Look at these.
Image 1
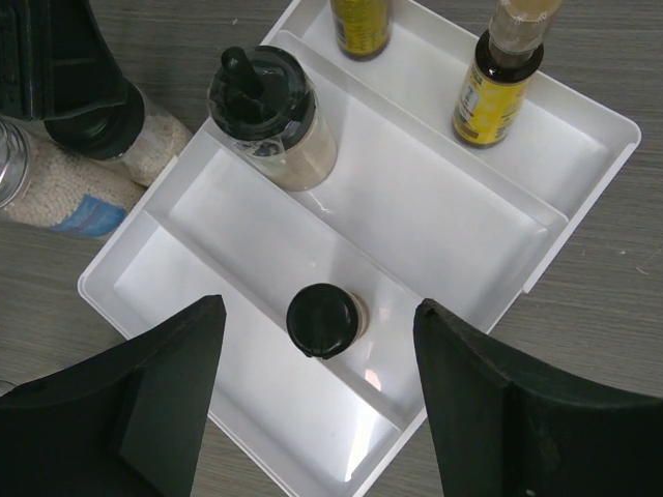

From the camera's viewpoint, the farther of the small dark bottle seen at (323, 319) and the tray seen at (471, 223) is the tray.
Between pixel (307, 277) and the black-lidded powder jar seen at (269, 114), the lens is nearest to the black-lidded powder jar seen at (269, 114).
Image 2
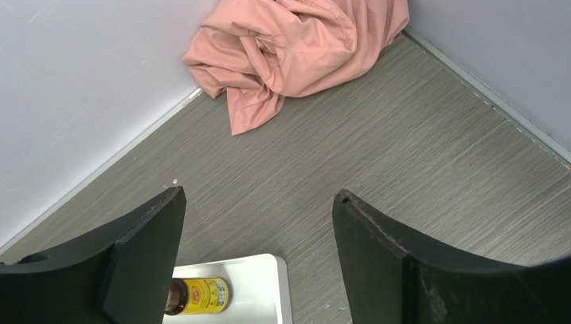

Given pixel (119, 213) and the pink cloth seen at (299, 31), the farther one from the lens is pixel (119, 213).
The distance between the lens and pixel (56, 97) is 45.8cm.
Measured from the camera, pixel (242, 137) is 51.2cm away.
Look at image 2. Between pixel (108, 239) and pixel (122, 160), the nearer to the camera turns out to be pixel (108, 239).
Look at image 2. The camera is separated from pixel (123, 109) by 53.4cm.
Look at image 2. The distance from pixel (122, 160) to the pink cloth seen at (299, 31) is 36.6cm.
